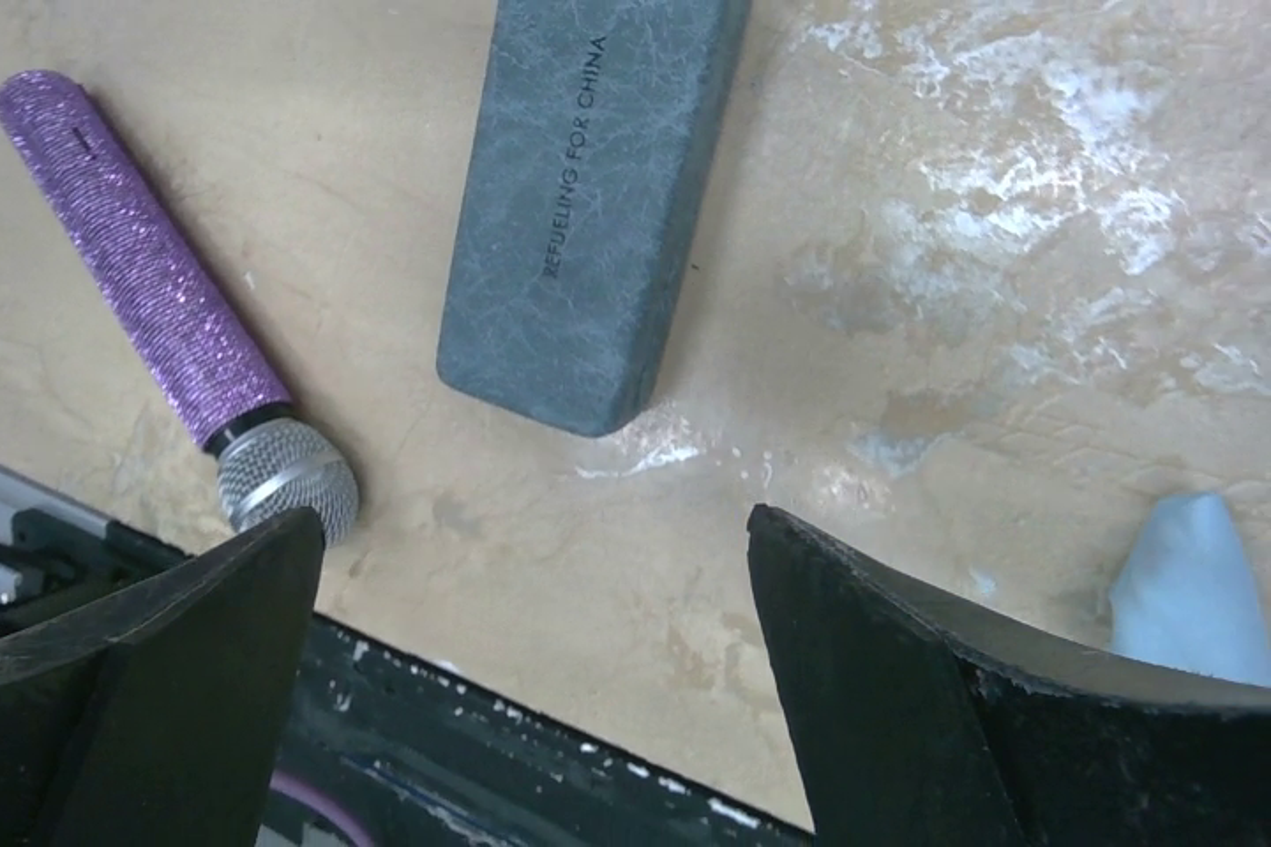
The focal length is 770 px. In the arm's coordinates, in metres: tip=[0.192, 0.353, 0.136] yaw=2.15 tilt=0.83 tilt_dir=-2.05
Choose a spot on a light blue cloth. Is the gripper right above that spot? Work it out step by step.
Light blue cloth: at (1185, 599)
Where the gripper would land: (706, 474)
Error right in the image ≈ 0.124 m
Error up in the image ≈ -0.017 m
Image right, in the arm's axes = (cos(yaw), sin(yaw)) = (cos(2.15), sin(2.15)) = (-0.547, 0.837)
Image up, in the arm's axes = (-sin(yaw), cos(yaw)) = (-0.837, -0.547)
Move = error right × image right + error up × image up = 0.124 × (-0.547, 0.837) + (-0.017) × (-0.837, -0.547) = (-0.054, 0.113) m
Goal = tip + move = (0.192, 0.353) + (-0.054, 0.113) = (0.138, 0.466) m
Length of the move = √((-0.054)² + 0.113²) = 0.125 m
Lined up (within 0.02 m)? 0.125 ≥ 0.02, so no
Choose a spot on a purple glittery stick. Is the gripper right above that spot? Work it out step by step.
Purple glittery stick: at (196, 348)
Where the gripper would land: (706, 474)
Error right in the image ≈ -0.191 m
Error up in the image ≈ 0.042 m
Image right, in the arm's axes = (cos(yaw), sin(yaw)) = (cos(2.15), sin(2.15)) = (-0.547, 0.837)
Image up, in the arm's axes = (-sin(yaw), cos(yaw)) = (-0.837, -0.547)
Move = error right × image right + error up × image up = -0.191 × (-0.547, 0.837) + 0.042 × (-0.837, -0.547) = (0.069, -0.183) m
Goal = tip + move = (0.192, 0.353) + (0.069, -0.183) = (0.261, 0.170) m
Length of the move = √(0.069² + (-0.183)²) = 0.196 m
Lined up (within 0.02 m)? 0.196 ≥ 0.02, so no
